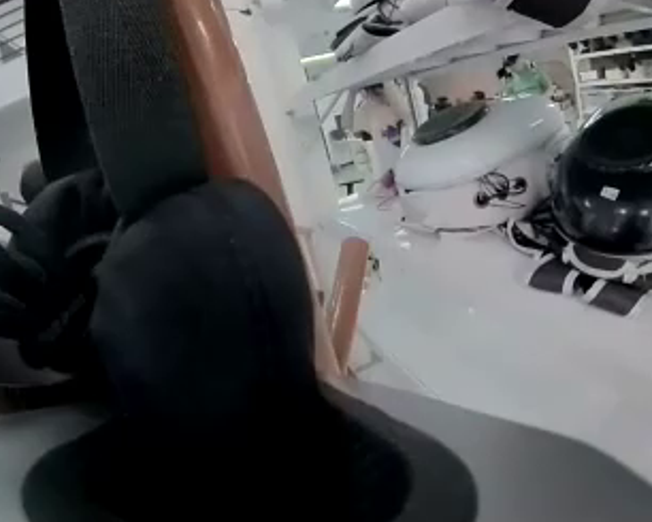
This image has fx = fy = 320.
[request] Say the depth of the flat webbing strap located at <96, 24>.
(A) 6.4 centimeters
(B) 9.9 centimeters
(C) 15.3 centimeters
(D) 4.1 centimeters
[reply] A
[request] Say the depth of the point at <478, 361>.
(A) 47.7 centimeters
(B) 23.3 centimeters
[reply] A
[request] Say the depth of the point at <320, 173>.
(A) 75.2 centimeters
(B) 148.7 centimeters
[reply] B
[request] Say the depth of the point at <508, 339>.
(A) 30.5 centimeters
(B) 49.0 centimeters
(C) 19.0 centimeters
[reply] B
